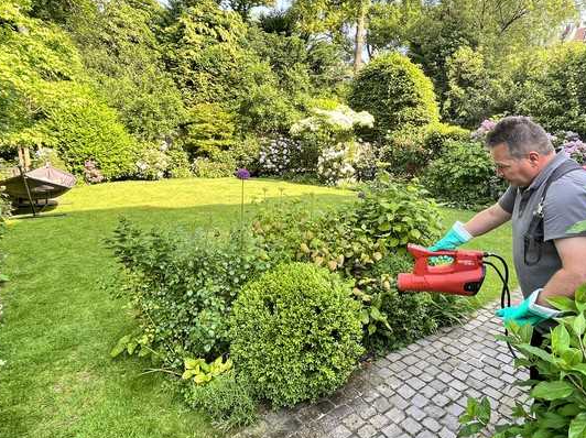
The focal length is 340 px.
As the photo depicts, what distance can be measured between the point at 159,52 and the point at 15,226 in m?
10.0

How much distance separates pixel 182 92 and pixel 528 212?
13767 millimetres

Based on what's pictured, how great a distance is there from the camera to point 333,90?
14769 mm

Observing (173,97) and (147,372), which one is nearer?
(147,372)

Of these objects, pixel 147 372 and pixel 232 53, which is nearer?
pixel 147 372

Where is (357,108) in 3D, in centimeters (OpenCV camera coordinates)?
(242, -406, 1205)

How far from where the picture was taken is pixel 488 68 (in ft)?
42.0

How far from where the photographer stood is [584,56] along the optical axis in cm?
720

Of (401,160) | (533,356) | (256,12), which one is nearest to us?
(533,356)

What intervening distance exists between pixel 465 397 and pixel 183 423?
1.91 meters

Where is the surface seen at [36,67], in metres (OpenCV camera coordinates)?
(-3.67, -2.25, 5.53)

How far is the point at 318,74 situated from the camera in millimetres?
16038

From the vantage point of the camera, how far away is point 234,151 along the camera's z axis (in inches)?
498

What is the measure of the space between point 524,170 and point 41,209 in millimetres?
8395

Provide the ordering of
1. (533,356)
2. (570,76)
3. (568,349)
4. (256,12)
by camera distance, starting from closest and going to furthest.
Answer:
(568,349)
(533,356)
(570,76)
(256,12)

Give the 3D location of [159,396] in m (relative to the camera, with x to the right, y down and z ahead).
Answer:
(-0.88, 1.20, 2.58)

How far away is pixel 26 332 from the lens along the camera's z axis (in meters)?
3.40

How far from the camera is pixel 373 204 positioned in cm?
321

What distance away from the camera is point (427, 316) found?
322cm

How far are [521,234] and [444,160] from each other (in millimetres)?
7370

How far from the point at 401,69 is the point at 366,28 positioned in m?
6.84

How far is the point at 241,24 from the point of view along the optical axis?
1477 centimetres

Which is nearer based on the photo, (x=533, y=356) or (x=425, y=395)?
(x=533, y=356)
